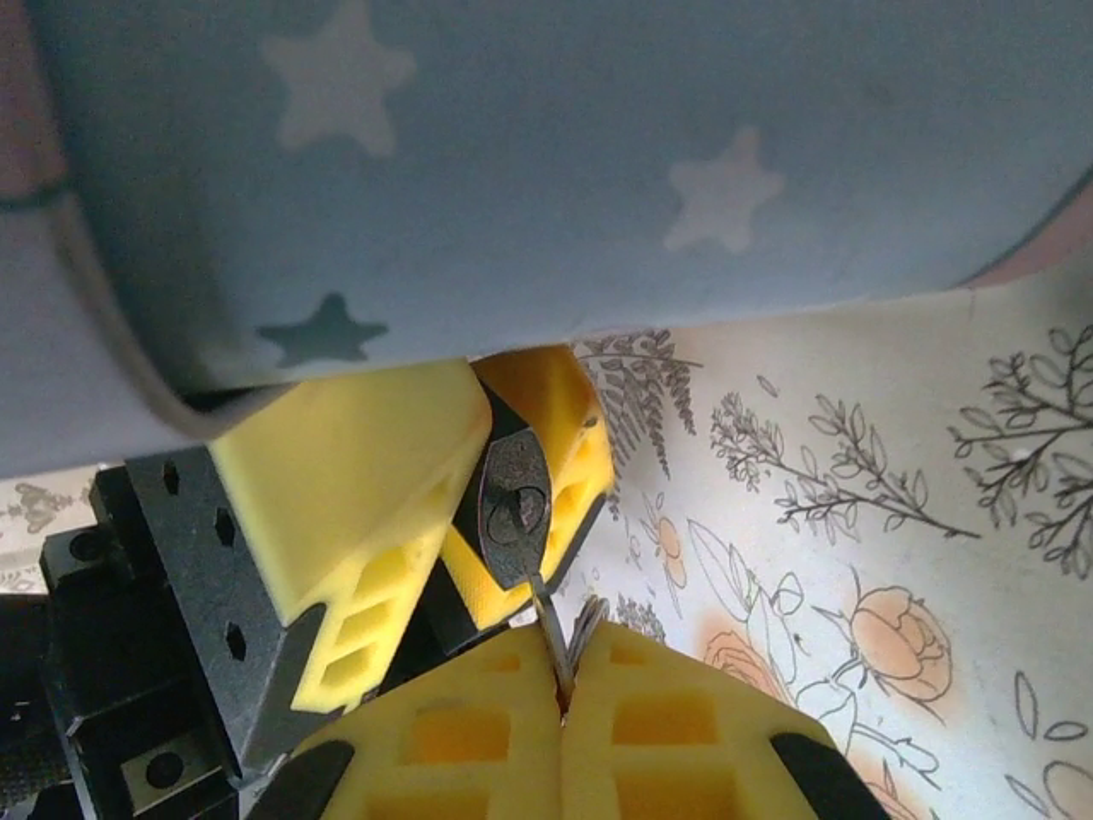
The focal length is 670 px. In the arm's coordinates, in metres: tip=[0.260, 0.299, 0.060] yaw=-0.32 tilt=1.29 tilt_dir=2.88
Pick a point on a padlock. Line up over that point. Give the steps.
Padlock: pixel (511, 499)
Going straight down, the gripper lands at: (840, 591)
Offset right in the image ≈ -0.023 m
Offset up in the image ≈ 0.012 m
Image right, in the arm's axes = (cos(yaw), sin(yaw)) = (cos(-0.32), sin(-0.32)) = (0.949, -0.315)
Image up, in the arm's axes = (-sin(yaw), cos(yaw)) = (0.315, 0.949)
Move = offset right × image right + offset up × image up = -0.023 × (0.949, -0.315) + 0.012 × (0.315, 0.949) = (-0.018, 0.019) m
New position = tip + move = (0.260, 0.299) + (-0.018, 0.019) = (0.242, 0.318) m
Length of the move = √((-0.018)² + 0.019²) = 0.026 m
Already lined up (within 0.02 m)? 0.026 ≥ 0.02, so no
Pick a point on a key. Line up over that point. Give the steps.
Key: pixel (550, 632)
Going straight down, the gripper lands at: (840, 591)
Offset right in the image ≈ 0.004 m
Offset up in the image ≈ 0.011 m (measured parallel to the ground, though from here the point appears below the landing spot)
Image right, in the arm's axes = (cos(yaw), sin(yaw)) = (cos(-0.32), sin(-0.32)) = (0.949, -0.315)
Image up, in the arm's axes = (-sin(yaw), cos(yaw)) = (0.315, 0.949)
Move = offset right × image right + offset up × image up = 0.004 × (0.949, -0.315) + 0.011 × (0.315, 0.949) = (0.007, 0.009) m
New position = tip + move = (0.260, 0.299) + (0.007, 0.009) = (0.267, 0.308) m
Length of the move = √(0.007² + 0.009²) = 0.011 m
Already lined up (within 0.02 m)? 0.011 < 0.02, so yes
